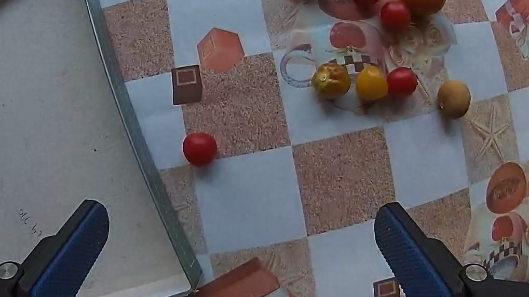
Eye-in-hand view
Q1. How wide is the single red tomato at (199, 149), for grasping purposes (inches)?
A1. 0.9 in

Q2. How much distance separates the camera from the flat white tray at (19, 120)?
(A) 4.3 in
(B) 2.3 in
(C) 8.2 in
(D) 1.2 in
A2. C

Q3. Taking depth into account, what's the distance between the flat white tray at (19, 120) and the single red tomato at (199, 149)?
(A) 5.9 in
(B) 9.0 in
A3. A

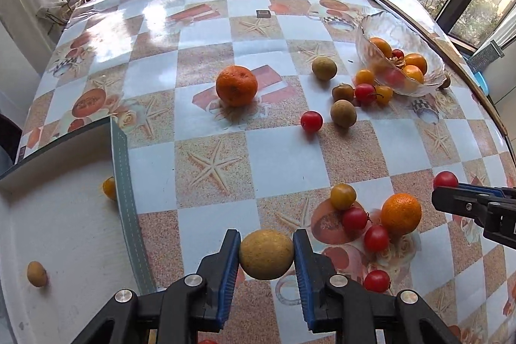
Q4. How wide is the mandarin at (236, 85), for grasping purposes?
(A) 3.2 in
(B) 1.5 in
A4. B

Q5. How much distance separates the camera from the mandarin at (236, 85)?
(A) 7.4 in
(B) 2.1 in
(C) 3.9 in
(D) 14.1 in
A5. A

Q6. Taking depth into account, what's the distance between the mandarin at (236, 85) and the tan longan at (266, 255)?
(A) 5.7 in
(B) 10.8 in
A6. A

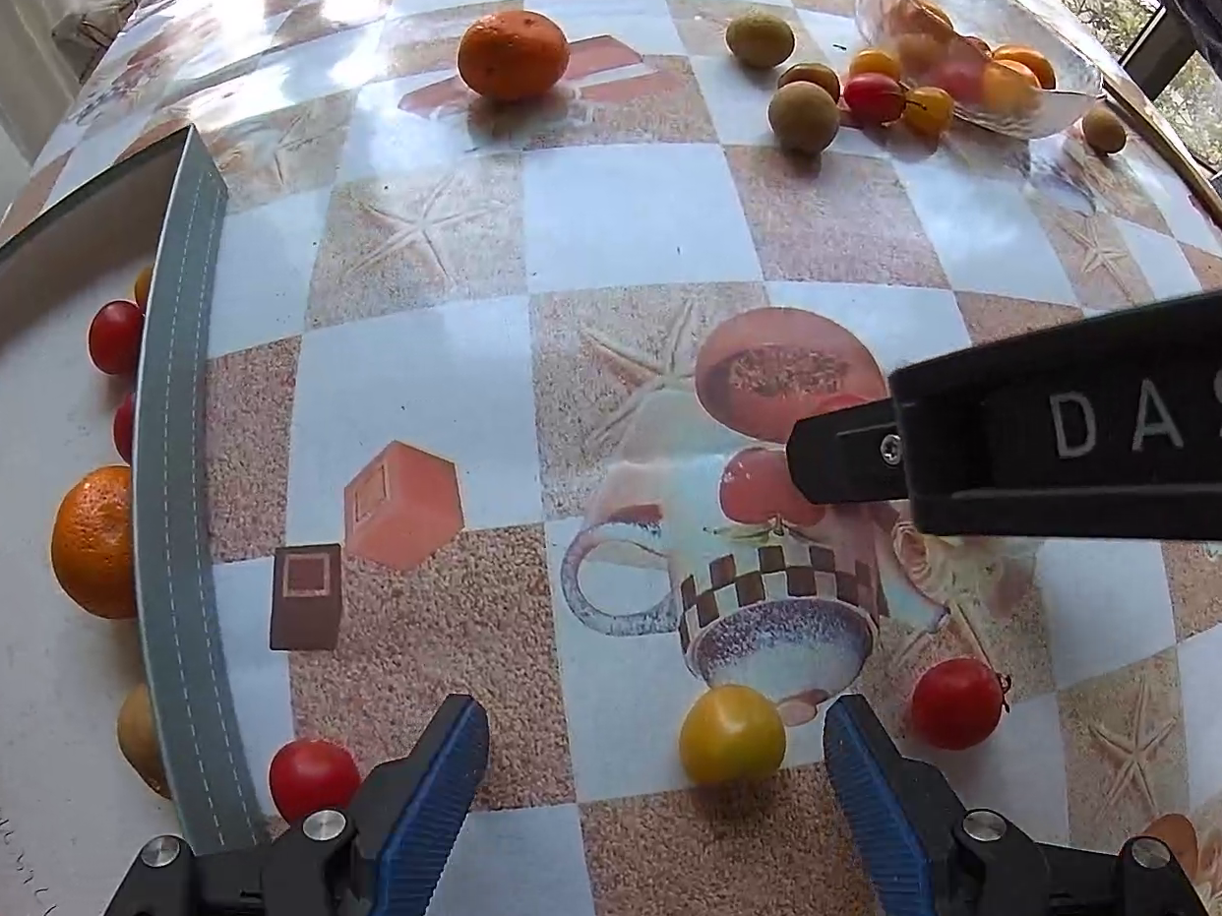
Q7. How wide is the yellow cherry tomato at (731, 732), for grasping purposes?
(A) 1.3 in
(B) 2.0 in
(C) 3.1 in
(D) 0.9 in
A7. D

Q8. How much distance separates the camera from the yellow cherry tomato at (731, 732)?
(A) 2.3 in
(B) 4.5 in
A8. B

